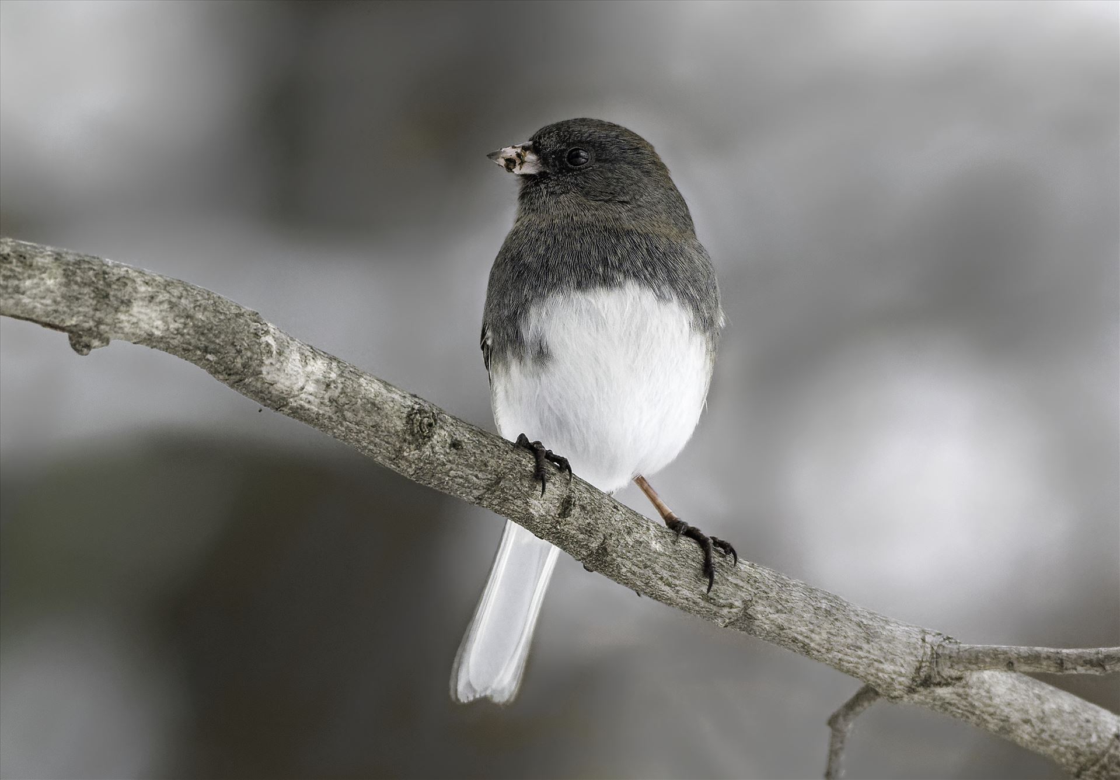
Guess how far the small gray bird is from the lens. (Unit: centimetres)
Roughly 27.8 centimetres.
How long is the small gray bird physically, in centimetres?
Roughly 14.0 centimetres at its longest.
how wide the small gray bird is, in centimetres?
About 5.5 centimetres, judging by the image.
